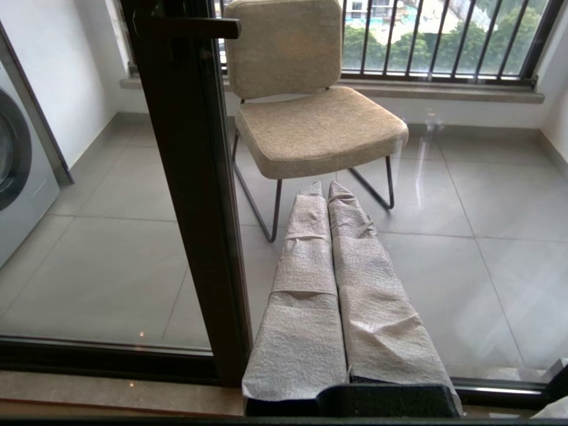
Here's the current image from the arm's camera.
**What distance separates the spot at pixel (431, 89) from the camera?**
Approx. 1.88 m

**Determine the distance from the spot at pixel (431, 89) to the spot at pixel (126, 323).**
Approx. 1.68 m

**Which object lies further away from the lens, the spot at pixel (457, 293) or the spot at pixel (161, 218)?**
The spot at pixel (161, 218)

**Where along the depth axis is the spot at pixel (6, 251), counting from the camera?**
Approx. 1.41 m

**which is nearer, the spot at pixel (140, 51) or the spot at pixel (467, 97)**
The spot at pixel (140, 51)

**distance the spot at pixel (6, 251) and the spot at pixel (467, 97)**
Approx. 2.08 m

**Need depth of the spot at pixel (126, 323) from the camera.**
Approx. 1.26 m

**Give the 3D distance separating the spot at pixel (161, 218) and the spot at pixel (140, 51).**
Approx. 1.18 m

